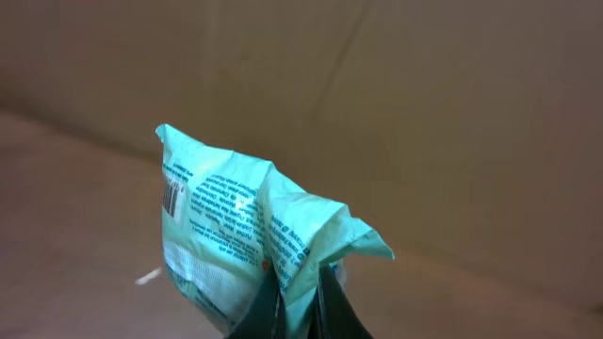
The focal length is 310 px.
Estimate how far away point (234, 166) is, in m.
0.11
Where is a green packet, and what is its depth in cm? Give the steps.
Location: (246, 224)
Opposite edges: (205, 313), (284, 176)
Size in pixels = √((284 − 205)² + (313 − 176)²) = 158 px
Physical size ≈ 5.6 cm
Depth = focal length × physical size ÷ size in pixels = 310 × 5.6 ÷ 158 = 11.0 cm
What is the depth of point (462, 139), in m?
0.37
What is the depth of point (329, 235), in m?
0.09
